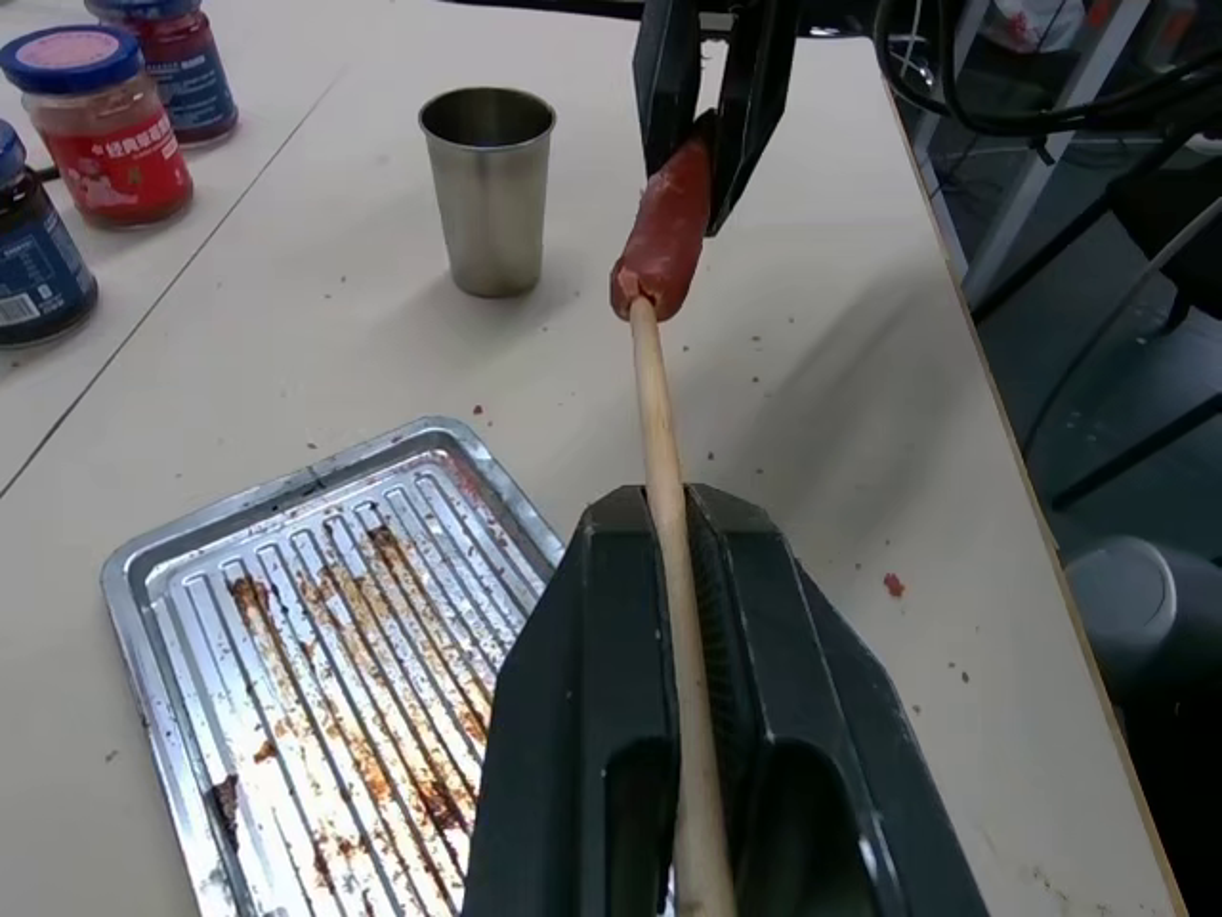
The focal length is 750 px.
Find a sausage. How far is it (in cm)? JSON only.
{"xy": [655, 268], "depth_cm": 13.7}
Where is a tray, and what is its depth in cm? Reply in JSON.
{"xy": [319, 625], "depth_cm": 24.6}
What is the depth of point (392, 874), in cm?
19.8
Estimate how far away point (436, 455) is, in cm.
29.9
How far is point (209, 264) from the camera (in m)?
0.391
